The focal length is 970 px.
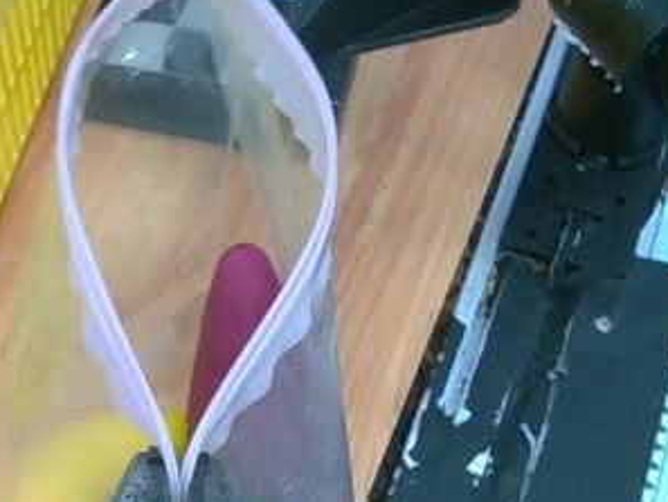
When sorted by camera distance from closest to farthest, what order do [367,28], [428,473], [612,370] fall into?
1. [367,28]
2. [428,473]
3. [612,370]

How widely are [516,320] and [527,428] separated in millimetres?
63

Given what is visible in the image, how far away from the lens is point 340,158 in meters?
0.591

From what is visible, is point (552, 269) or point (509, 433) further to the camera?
point (552, 269)

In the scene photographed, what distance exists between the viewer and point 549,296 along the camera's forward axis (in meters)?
0.550

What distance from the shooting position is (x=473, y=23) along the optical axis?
31.5 cm

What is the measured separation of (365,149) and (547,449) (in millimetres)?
206

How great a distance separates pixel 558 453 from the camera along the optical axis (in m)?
0.500

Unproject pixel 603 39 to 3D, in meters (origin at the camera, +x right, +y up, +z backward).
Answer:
(0.127, 0.100, -0.503)

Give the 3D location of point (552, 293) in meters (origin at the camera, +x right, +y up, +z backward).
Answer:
(0.116, -0.025, -0.550)

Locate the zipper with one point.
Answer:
(106, 194)

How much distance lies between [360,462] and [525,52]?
0.294 m

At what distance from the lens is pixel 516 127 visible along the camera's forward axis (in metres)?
0.615

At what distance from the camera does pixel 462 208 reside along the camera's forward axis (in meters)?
0.579

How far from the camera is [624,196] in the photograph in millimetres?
579

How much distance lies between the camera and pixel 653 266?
1.847 feet

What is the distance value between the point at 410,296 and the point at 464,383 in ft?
0.190

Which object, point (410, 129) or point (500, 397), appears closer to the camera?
point (500, 397)
